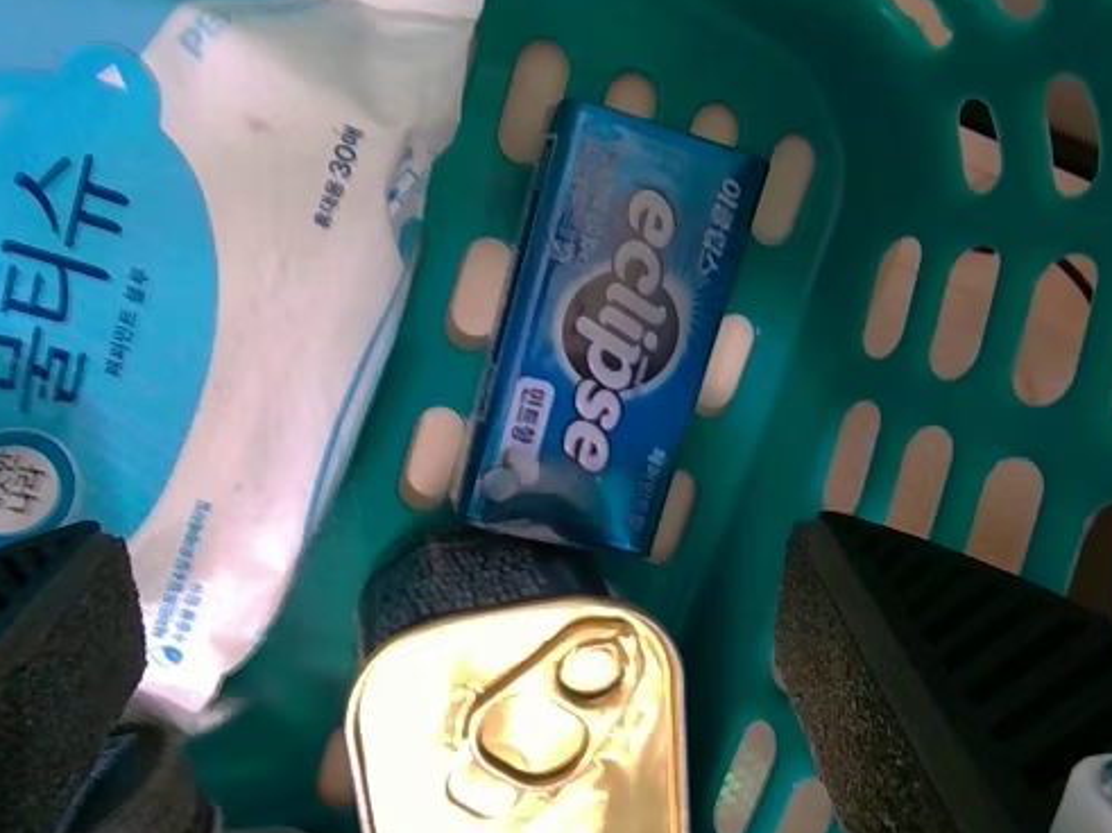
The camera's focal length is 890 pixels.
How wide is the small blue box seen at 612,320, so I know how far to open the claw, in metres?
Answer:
0.038m
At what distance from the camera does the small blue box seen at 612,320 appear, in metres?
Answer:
0.157m
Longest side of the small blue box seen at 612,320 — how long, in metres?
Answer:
0.075m
